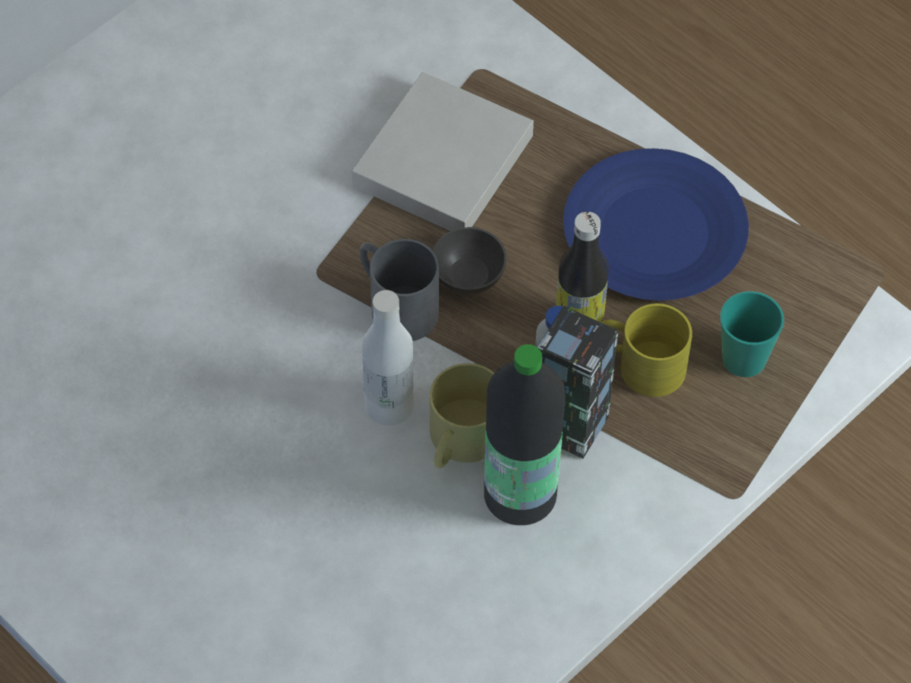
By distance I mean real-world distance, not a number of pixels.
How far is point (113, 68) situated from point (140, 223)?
25.7cm

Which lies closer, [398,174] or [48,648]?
[48,648]

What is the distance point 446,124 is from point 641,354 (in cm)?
45.2

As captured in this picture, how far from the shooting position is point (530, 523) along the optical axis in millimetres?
2990

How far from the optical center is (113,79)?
10.982 feet

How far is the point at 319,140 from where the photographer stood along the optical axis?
329.5cm

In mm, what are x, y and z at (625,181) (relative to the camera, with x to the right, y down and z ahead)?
(220, -206, 3250)

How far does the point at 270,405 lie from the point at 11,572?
0.374 m

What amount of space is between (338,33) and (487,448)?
2.472 ft

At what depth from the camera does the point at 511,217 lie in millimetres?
3230

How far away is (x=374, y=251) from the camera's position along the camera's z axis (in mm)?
3092

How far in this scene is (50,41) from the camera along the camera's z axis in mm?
3333

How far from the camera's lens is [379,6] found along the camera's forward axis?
134.51 inches

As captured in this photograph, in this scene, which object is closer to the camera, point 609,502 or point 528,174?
point 609,502

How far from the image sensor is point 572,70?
132.28 inches

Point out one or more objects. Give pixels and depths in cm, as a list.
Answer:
- mug (459, 413): 307.0 cm
- bottle (584, 270): 299.2 cm

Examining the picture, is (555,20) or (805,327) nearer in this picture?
(805,327)

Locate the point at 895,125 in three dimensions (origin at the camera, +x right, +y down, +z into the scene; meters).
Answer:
(0.780, -0.383, 4.464)
